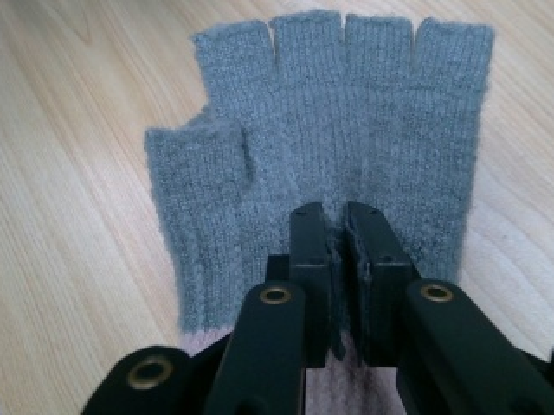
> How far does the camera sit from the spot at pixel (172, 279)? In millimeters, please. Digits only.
183
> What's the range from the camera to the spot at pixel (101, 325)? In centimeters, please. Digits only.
18.3
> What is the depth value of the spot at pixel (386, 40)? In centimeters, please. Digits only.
11.9
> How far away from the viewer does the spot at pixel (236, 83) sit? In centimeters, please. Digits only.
12.5
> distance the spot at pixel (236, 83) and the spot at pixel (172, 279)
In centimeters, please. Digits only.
10.2
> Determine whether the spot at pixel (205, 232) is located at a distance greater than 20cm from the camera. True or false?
false
